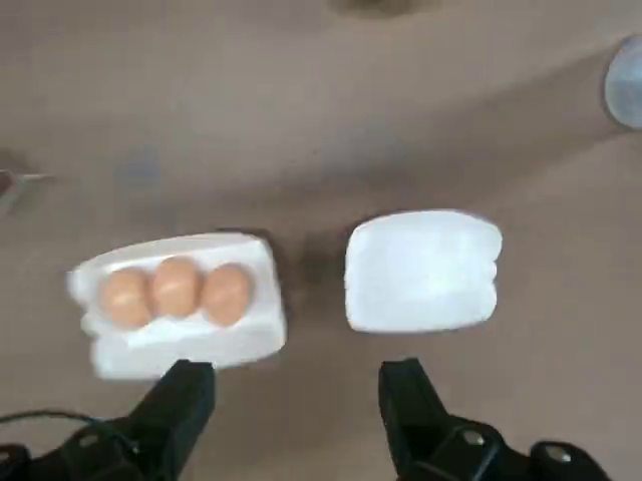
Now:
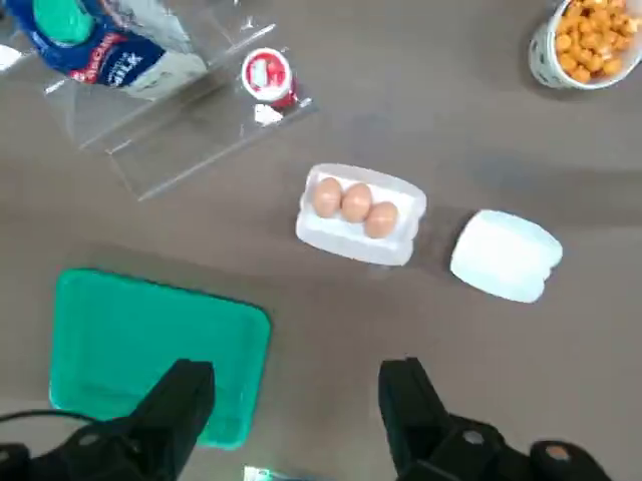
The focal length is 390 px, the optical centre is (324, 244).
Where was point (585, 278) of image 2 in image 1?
[547, 245]
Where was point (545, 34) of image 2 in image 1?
out of view
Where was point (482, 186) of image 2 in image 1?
[350, 184]
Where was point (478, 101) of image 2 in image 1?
[287, 65]
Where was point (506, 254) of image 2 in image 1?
[423, 266]
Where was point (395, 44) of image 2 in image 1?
[119, 30]
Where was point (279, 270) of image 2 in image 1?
[128, 410]
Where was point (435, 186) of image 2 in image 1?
[285, 212]
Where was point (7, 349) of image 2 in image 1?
out of view
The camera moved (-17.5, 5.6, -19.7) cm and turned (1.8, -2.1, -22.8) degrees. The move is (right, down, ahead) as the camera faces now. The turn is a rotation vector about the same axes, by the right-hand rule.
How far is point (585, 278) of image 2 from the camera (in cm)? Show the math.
Match in image 1: (547, 245)
Lens distortion: small
Without the rotation = (547, 245) rotated by (-1.8, 2.1, 22.8) degrees = (546, 349)
Disparity in y = 349 - 278 = 71 px
Pixels from centre = 349 - 244 = 105 px
Depth = (focal length * move down - pixels from centre * move ahead) / disparity = (390 * 5.6 - 105 * (-19.7)) / 71 = (2184 - (-2068.5)) / 71 = 4252.5 / 71 = 59.9 cm
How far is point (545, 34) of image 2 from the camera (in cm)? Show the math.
Match in image 1: out of view, so can't triangulate
Depth: about 47.4 cm
